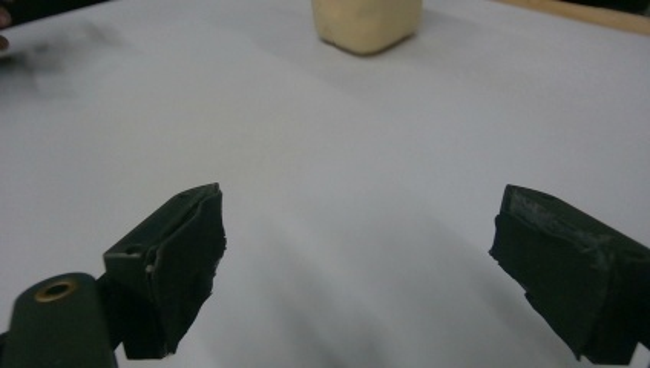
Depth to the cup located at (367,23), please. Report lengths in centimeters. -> 27.7
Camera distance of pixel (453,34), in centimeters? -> 32.1
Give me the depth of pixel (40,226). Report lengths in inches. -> 7.8
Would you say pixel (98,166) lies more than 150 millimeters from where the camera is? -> Yes
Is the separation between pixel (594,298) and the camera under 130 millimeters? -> Yes
